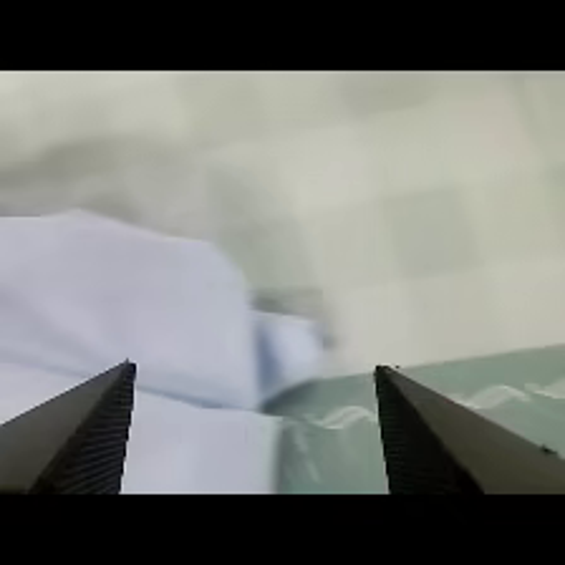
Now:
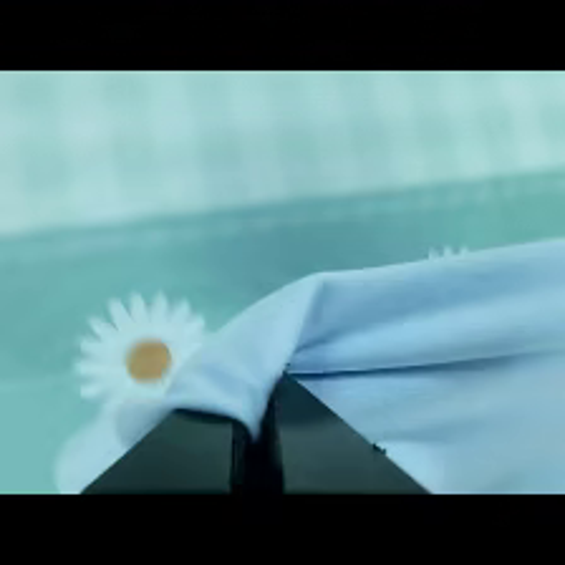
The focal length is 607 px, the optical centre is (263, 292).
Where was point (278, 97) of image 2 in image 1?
out of view
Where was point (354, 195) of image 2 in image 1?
out of view
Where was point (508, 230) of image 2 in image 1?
out of view
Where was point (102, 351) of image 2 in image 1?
out of view
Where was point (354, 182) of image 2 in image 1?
out of view
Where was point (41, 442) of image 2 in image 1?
out of view
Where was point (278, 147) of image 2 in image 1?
out of view
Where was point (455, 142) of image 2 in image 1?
out of view
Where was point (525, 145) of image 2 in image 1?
out of view
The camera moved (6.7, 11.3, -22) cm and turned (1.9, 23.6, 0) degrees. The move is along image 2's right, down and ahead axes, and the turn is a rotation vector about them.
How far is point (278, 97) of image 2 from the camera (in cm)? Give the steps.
In image 1: out of view, so can't triangulate
Depth ≈ 56.8 cm
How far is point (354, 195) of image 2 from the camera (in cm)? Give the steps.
In image 1: out of view, so can't triangulate
Depth ≈ 57.8 cm
